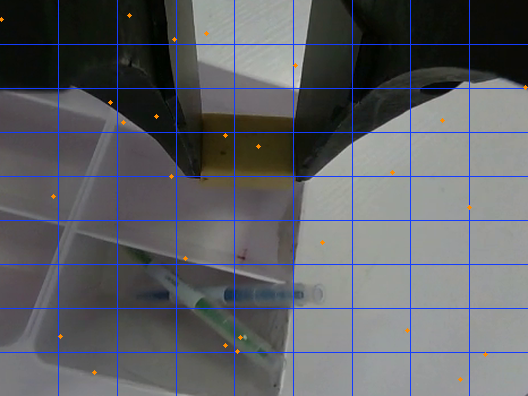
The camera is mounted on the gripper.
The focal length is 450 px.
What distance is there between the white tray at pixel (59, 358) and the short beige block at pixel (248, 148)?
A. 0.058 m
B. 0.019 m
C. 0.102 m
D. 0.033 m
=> C. 0.102 m
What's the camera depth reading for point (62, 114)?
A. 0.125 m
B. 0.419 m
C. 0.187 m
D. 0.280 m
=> D. 0.280 m
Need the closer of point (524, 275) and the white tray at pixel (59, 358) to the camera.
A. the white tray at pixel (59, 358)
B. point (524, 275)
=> A. the white tray at pixel (59, 358)
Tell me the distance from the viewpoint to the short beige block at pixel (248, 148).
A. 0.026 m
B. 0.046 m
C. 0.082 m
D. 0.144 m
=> D. 0.144 m
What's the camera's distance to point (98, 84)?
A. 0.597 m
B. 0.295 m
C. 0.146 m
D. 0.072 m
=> D. 0.072 m
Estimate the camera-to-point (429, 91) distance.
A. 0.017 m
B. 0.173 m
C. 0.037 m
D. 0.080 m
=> D. 0.080 m
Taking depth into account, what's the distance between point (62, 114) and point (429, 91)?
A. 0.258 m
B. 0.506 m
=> A. 0.258 m
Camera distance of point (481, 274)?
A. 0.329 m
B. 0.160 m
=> A. 0.329 m
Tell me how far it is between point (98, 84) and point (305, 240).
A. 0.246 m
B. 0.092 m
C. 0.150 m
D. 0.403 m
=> A. 0.246 m
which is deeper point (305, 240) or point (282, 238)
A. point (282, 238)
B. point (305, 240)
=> B. point (305, 240)
